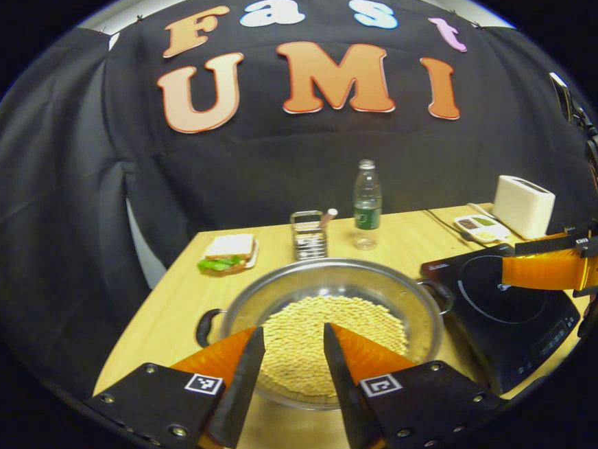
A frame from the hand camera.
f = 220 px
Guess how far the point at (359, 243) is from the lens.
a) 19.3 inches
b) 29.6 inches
a
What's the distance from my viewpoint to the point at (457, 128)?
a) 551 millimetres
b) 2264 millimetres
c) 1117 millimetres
a
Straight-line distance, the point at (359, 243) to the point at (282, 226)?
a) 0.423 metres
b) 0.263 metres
b
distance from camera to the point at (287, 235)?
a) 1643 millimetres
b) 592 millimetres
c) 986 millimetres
b
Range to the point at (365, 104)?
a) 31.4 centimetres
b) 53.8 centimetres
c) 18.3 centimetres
b
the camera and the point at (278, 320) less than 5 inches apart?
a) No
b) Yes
a
